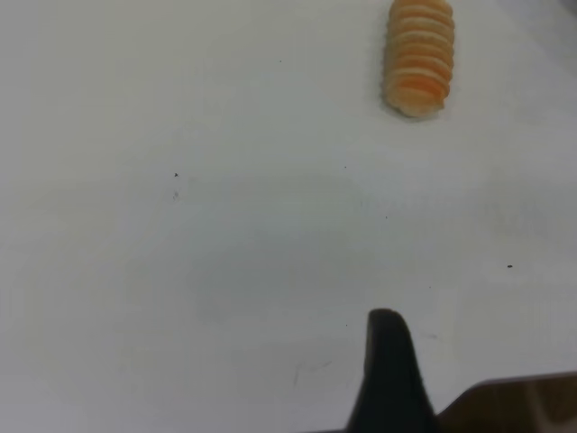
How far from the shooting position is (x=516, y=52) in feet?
1.839

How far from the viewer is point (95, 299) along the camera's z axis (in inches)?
17.67

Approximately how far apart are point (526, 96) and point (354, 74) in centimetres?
16.6

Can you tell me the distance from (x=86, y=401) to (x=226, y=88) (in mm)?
311

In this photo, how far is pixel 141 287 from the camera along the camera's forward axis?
453 mm

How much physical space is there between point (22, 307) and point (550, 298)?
0.420 m

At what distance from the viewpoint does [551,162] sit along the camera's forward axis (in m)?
0.499

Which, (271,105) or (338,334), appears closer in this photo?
(338,334)

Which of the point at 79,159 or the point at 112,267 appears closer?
the point at 112,267

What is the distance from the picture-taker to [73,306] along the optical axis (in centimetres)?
44.6

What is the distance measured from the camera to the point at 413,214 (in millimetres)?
478

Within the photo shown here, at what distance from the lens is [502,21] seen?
58.1 centimetres

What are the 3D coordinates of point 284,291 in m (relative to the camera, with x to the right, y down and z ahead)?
(-0.008, 0.056, 0.448)

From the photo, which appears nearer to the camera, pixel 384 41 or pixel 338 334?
pixel 338 334

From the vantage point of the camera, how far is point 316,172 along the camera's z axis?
1.642 ft

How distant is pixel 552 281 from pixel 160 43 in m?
0.436

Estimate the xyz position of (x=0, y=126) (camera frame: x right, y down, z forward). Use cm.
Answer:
(-28.0, -9.2, 53.2)

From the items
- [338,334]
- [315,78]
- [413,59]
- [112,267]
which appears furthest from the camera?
[315,78]

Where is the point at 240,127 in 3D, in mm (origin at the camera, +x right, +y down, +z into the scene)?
(-52, -91, 526)

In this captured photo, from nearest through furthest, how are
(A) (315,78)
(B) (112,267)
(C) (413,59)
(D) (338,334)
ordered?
1. (D) (338,334)
2. (B) (112,267)
3. (C) (413,59)
4. (A) (315,78)

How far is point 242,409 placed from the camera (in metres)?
0.407

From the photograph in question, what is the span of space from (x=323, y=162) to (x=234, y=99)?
0.370 ft

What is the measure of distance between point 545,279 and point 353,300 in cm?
15.6
